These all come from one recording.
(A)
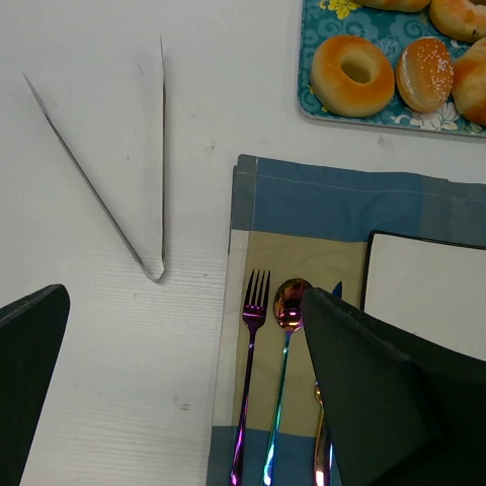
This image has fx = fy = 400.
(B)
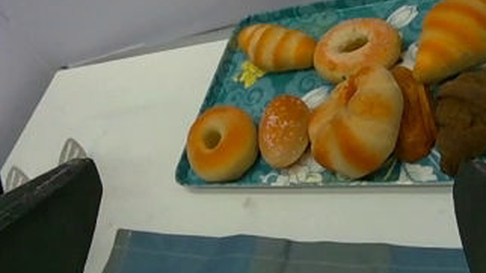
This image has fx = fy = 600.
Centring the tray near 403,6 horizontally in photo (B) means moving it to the left.
